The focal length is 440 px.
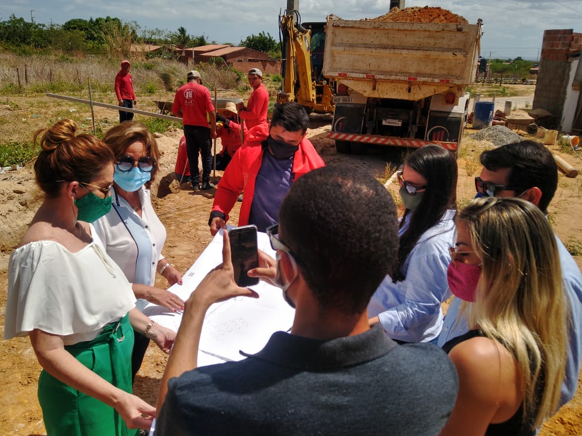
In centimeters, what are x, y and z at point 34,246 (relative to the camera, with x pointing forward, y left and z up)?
(166, 98, -11)

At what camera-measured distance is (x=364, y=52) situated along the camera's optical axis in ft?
28.8

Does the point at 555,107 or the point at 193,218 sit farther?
the point at 555,107

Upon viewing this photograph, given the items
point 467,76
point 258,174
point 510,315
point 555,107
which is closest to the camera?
point 510,315

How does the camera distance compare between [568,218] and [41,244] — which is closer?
[41,244]

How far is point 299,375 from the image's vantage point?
2.88 feet

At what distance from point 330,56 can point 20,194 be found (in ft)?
20.6

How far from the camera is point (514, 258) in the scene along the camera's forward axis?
1.43 m

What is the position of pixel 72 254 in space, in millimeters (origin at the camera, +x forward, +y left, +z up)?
(1762, 883, -146)

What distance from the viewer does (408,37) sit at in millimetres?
8373

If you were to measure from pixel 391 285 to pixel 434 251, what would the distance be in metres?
0.27

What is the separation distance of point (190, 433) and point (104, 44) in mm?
39765

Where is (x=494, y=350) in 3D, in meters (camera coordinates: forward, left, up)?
(1.32, -0.59, -0.39)

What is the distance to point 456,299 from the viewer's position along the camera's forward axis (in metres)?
2.03

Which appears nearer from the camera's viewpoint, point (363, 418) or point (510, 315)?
point (363, 418)

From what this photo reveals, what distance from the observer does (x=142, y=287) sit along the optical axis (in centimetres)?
237

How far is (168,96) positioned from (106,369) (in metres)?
22.4

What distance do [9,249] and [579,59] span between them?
19.2 m

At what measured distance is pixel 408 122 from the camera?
392 inches

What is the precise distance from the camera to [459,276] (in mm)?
1700

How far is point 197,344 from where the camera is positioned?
1191 millimetres

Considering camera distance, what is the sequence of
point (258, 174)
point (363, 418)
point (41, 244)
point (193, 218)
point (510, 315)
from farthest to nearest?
point (193, 218) > point (258, 174) > point (41, 244) > point (510, 315) > point (363, 418)

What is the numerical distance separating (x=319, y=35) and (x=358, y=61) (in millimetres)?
5776
